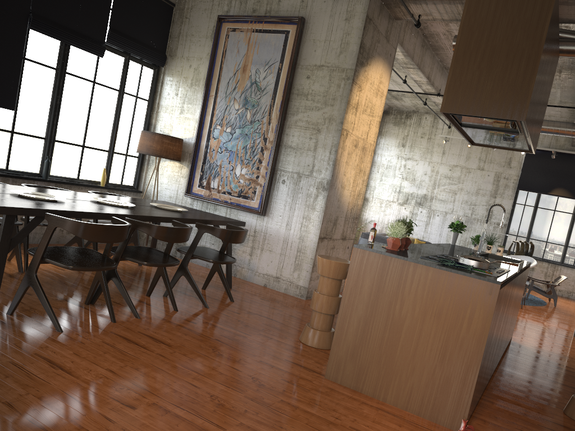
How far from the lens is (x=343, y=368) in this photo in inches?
176

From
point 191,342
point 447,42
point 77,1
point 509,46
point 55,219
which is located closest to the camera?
point 509,46

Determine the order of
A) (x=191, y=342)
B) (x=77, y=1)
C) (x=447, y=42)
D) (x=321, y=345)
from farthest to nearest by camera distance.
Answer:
(x=447, y=42) > (x=77, y=1) > (x=321, y=345) > (x=191, y=342)

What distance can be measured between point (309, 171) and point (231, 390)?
4.38m

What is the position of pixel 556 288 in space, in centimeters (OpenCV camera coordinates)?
(852, 180, 1579)

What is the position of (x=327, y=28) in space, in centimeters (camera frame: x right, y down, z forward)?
(61, -306, 750)

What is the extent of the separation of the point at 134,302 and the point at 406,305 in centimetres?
311

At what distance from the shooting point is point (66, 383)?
346 cm

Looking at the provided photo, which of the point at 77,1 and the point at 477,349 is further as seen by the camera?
the point at 77,1

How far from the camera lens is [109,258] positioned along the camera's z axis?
492cm

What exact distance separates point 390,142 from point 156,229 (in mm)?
14752

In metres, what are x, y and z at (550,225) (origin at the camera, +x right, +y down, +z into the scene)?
(8.44, -0.18, 16.00)

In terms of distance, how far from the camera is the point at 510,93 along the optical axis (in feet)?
12.8

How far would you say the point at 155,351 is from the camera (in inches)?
172

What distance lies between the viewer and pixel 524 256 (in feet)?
50.0

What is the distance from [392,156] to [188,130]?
11.2 metres

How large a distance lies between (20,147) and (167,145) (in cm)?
215

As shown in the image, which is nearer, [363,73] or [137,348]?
[137,348]

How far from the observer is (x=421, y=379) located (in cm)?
413

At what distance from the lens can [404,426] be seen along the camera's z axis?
12.8 ft

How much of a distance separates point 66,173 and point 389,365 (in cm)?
607

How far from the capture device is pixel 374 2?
734 centimetres

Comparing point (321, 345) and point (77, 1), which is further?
point (77, 1)
